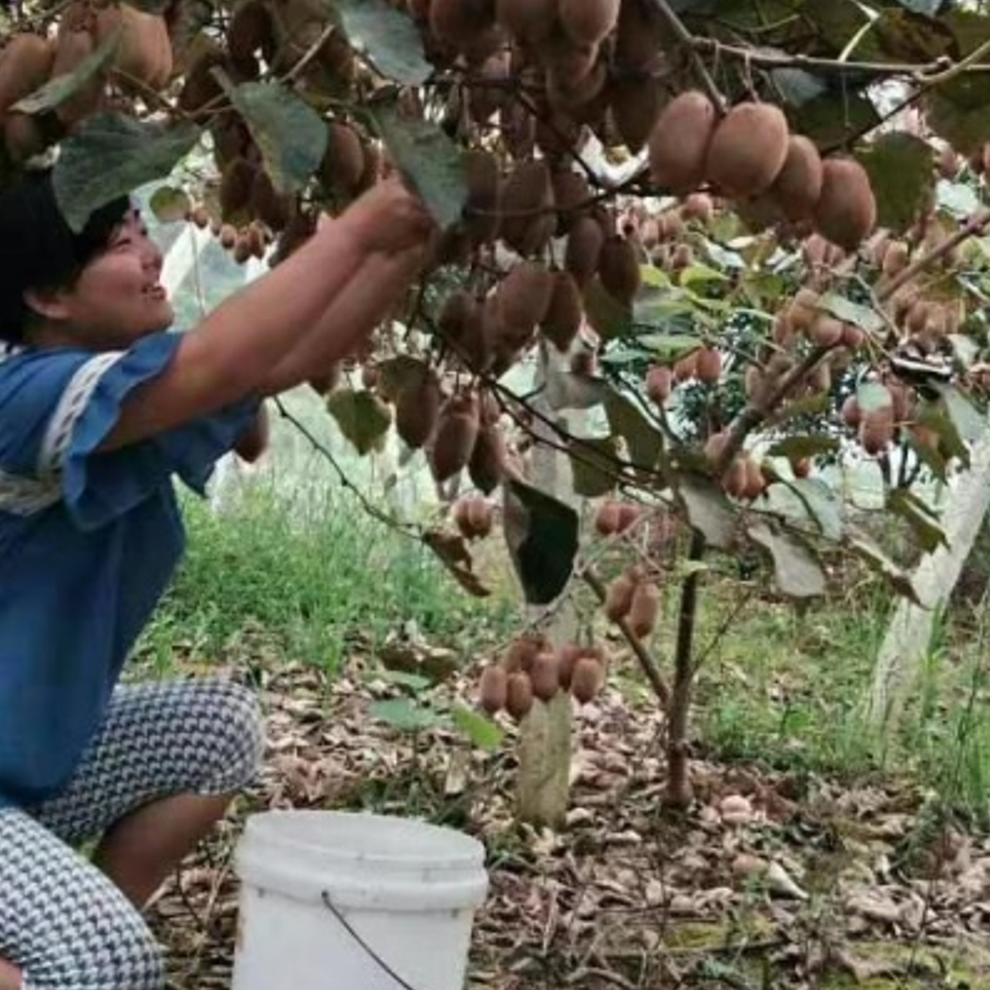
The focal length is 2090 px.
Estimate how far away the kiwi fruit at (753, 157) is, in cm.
113.7
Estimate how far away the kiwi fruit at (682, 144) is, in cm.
114.6
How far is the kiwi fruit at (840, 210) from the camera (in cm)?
123.1
